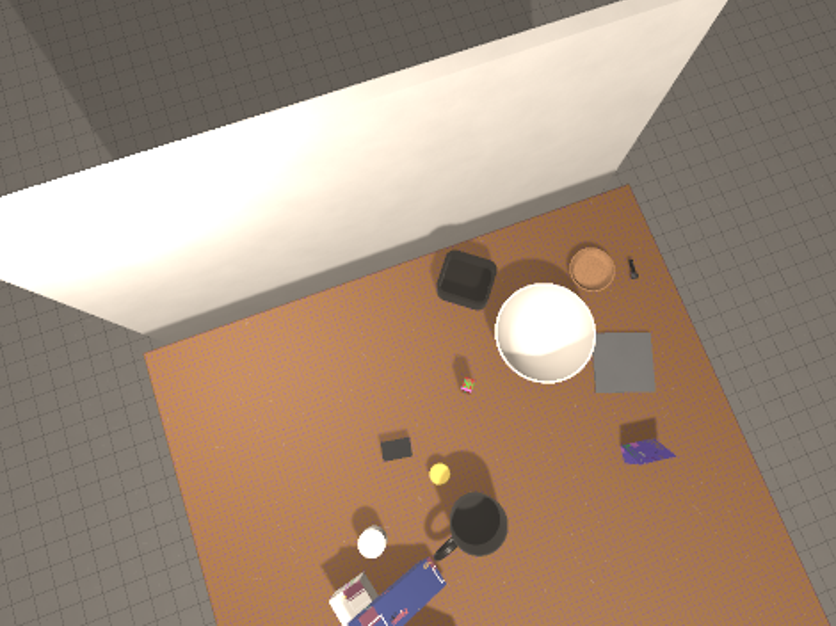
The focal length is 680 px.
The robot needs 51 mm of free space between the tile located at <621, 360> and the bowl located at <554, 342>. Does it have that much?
no
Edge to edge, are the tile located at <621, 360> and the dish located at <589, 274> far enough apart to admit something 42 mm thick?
yes
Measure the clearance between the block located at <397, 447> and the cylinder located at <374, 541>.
approx. 91 mm
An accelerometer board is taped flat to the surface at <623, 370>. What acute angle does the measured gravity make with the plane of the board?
approx. 90°
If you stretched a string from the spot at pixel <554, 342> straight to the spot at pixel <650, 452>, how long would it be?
approx. 214 mm
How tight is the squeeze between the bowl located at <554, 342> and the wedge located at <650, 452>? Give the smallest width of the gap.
approx. 137 mm
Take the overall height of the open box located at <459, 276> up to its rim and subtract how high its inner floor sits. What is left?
approx. 36 mm
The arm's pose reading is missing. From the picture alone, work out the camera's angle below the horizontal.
approx. 79°
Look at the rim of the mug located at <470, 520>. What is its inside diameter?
approx. 75 mm
